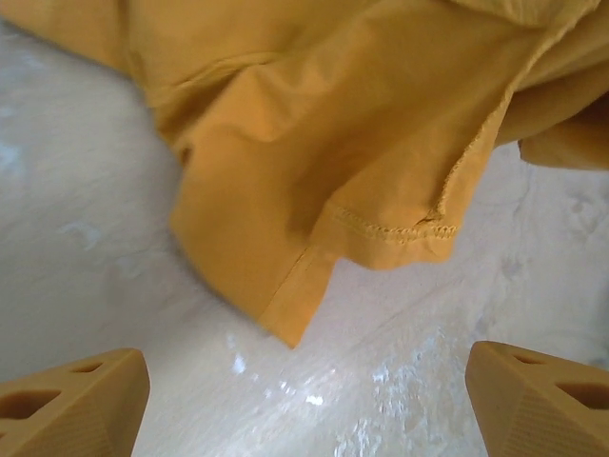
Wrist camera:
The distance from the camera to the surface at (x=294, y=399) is 179 millimeters.
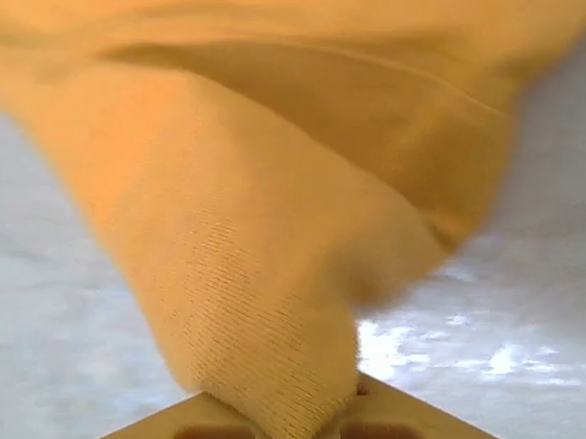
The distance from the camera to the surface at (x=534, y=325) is 145 millimeters.
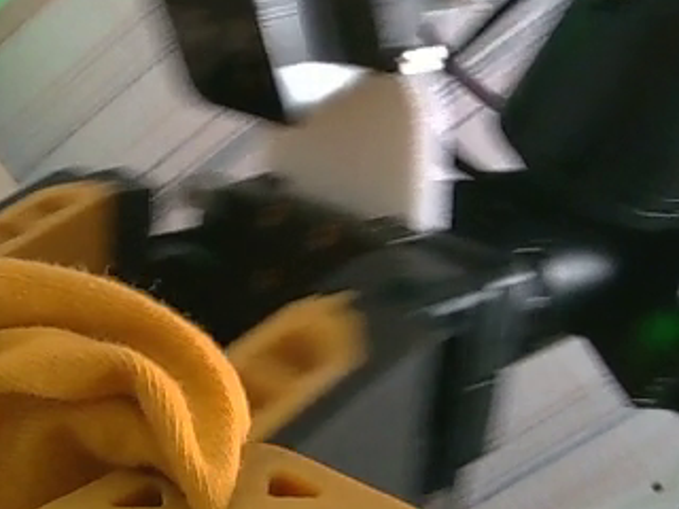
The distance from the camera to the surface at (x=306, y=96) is 163 millimeters.
